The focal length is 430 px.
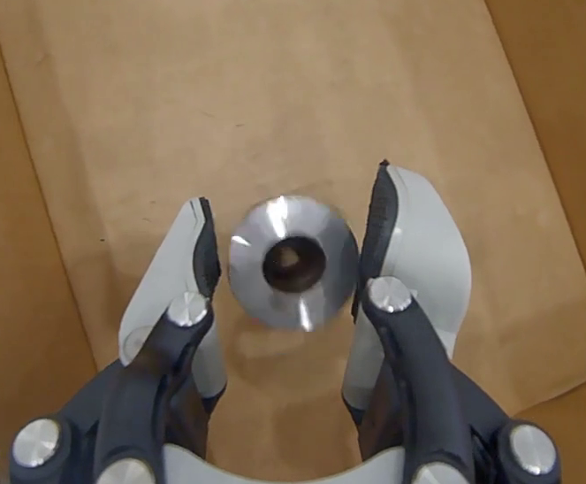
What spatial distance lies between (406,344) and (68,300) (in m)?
0.134

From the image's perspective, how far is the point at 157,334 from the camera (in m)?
0.085

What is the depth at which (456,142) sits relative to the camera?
17.1 cm

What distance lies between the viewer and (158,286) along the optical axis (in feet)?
0.324

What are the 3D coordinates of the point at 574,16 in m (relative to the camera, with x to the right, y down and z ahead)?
(0.096, -0.077, 0.133)

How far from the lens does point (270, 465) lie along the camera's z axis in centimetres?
17.1

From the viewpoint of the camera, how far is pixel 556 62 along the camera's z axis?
5.78 inches

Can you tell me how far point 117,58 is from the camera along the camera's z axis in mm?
166

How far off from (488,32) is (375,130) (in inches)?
2.63

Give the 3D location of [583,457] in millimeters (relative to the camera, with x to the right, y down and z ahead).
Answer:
(96, 72, 140)

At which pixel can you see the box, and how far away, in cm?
[279, 18], 16.7 cm

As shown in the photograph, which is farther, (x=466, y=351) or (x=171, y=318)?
(x=466, y=351)

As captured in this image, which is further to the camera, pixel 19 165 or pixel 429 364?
pixel 19 165

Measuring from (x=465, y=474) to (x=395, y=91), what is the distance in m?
0.145

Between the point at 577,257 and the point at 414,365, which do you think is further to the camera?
the point at 577,257

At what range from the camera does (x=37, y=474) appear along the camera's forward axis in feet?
0.221

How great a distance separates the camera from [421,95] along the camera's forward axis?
0.170m

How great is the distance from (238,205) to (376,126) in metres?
0.065
